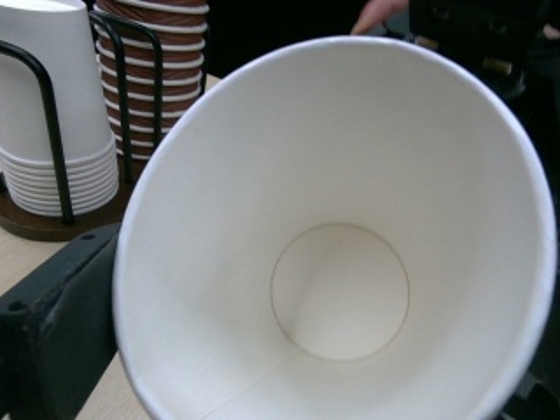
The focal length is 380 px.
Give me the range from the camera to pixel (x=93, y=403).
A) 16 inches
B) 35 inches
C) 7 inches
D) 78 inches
C) 7 inches
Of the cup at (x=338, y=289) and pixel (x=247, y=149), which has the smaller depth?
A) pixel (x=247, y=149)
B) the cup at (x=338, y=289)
A) pixel (x=247, y=149)
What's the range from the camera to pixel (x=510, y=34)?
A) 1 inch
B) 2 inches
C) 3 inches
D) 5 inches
D) 5 inches
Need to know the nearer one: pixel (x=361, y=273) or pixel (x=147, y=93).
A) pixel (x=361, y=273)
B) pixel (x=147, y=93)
A) pixel (x=361, y=273)
